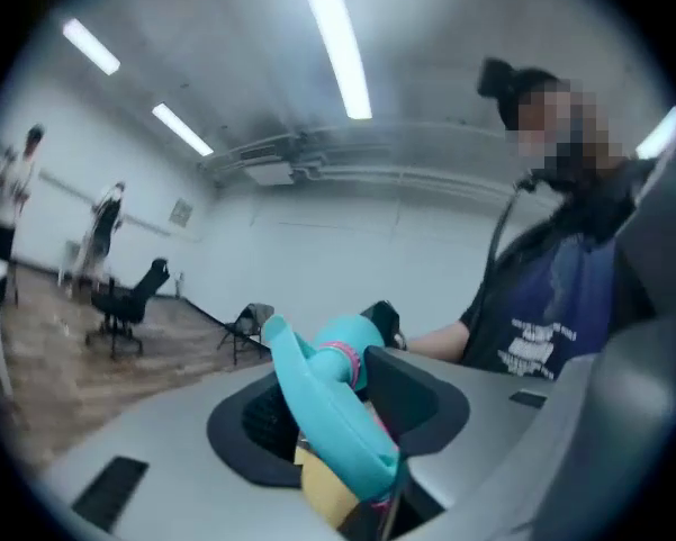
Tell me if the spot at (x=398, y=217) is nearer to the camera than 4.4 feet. nope
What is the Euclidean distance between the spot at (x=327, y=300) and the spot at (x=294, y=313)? 2.0 feet
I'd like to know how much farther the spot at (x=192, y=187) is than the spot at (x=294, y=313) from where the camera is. 2.1 feet
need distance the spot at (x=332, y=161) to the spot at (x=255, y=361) 11.6 feet
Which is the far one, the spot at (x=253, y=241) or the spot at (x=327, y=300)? the spot at (x=253, y=241)
